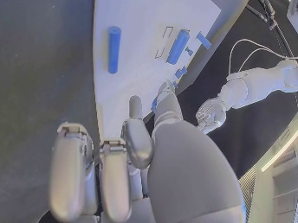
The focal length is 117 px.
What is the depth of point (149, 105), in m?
0.41
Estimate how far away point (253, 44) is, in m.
0.52
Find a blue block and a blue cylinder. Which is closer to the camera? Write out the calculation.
Blue block: at (178, 46), depth ≈ 20.0 cm
Blue cylinder: at (114, 49), depth ≈ 11.5 cm
Comparison: 11.5 < 20.0
Closer: blue cylinder
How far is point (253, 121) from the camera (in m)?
0.85
